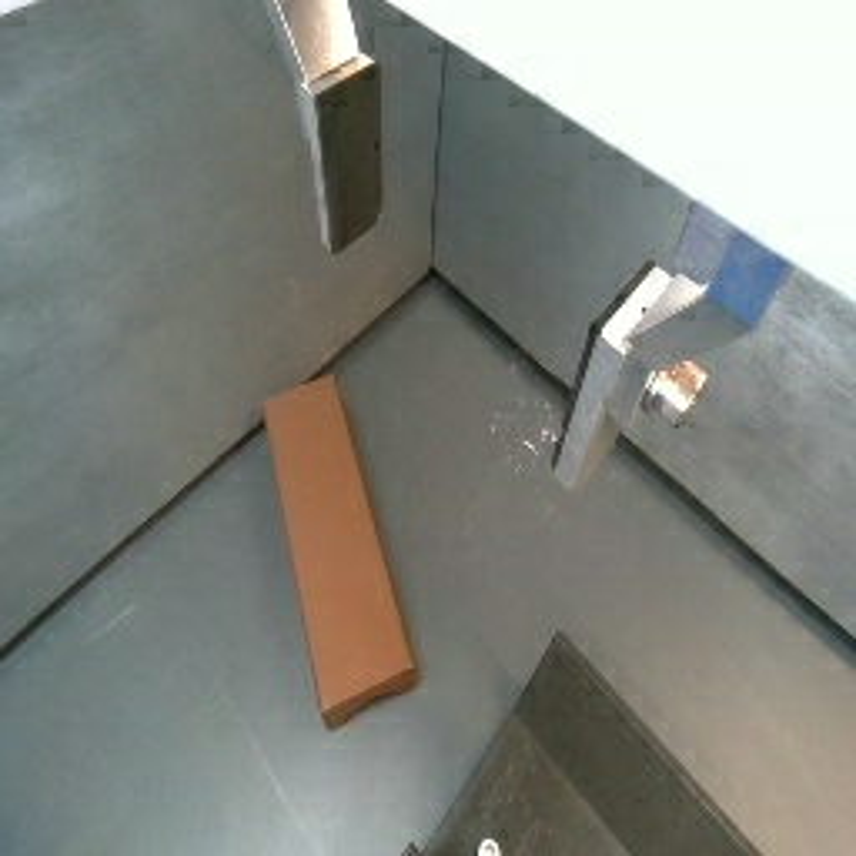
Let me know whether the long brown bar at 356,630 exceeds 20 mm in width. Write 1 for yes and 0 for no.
1

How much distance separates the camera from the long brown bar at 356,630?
Approximately 260 mm.

